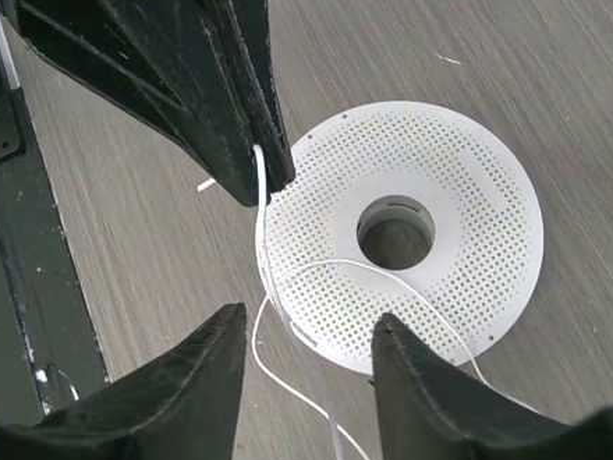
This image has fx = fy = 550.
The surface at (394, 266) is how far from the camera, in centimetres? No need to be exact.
44 centimetres

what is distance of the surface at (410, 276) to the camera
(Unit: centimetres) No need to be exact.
37 centimetres

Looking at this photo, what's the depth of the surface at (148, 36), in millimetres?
113 millimetres

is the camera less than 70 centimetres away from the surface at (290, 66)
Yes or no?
yes

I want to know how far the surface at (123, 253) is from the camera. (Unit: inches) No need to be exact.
19 inches

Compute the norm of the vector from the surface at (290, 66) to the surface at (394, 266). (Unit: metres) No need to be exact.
0.21 metres

